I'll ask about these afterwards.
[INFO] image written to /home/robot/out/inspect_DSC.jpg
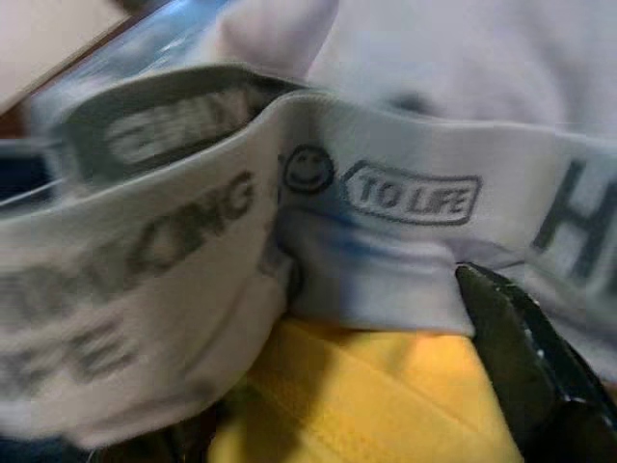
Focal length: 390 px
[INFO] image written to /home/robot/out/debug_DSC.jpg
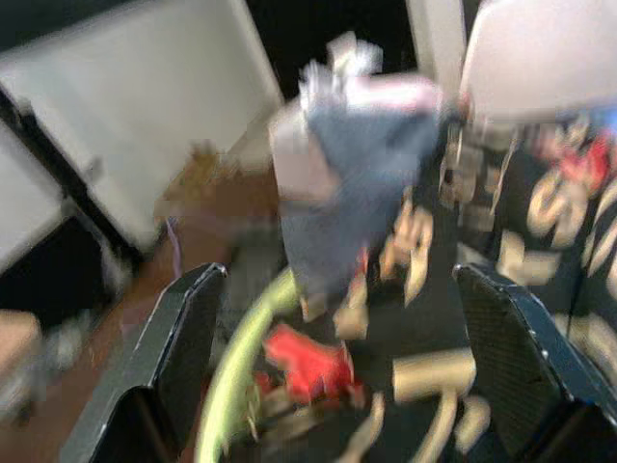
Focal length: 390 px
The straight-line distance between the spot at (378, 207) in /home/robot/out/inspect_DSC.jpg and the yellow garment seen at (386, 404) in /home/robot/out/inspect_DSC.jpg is 4.2 cm.
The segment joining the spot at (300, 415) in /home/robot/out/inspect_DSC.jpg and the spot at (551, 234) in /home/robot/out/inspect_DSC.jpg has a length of 7.2 cm.
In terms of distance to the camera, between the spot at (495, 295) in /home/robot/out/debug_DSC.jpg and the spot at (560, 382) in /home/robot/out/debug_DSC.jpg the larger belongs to the spot at (495, 295) in /home/robot/out/debug_DSC.jpg.
